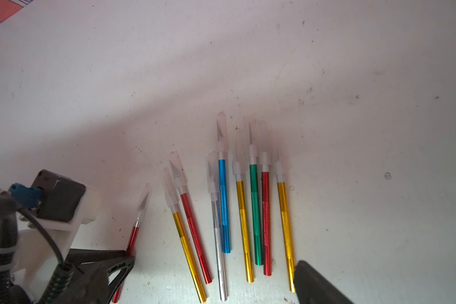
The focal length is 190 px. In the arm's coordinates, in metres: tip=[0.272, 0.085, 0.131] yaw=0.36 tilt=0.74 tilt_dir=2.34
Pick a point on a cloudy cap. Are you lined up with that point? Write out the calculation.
Cloudy cap: pixel (221, 125)
Going straight down, the gripper lands at: (242, 236)
Gap right in the picture ≈ -0.020 m
Gap up in the picture ≈ 0.119 m
Picture right, in the arm's axes = (cos(yaw), sin(yaw)) = (cos(0.36), sin(0.36)) = (0.936, 0.352)
Picture up, in the arm's axes = (-sin(yaw), cos(yaw)) = (-0.352, 0.936)
Move = gap right × picture right + gap up × picture up = -0.020 × (0.936, 0.352) + 0.119 × (-0.352, 0.936) = (-0.061, 0.104) m
Target = tip + move = (0.272, 0.085) + (-0.061, 0.104) = (0.211, 0.189) m
Length of the move = √((-0.061)² + 0.104²) = 0.121 m
Lined up (within 0.02 m)? 0.121 ≥ 0.02, so no
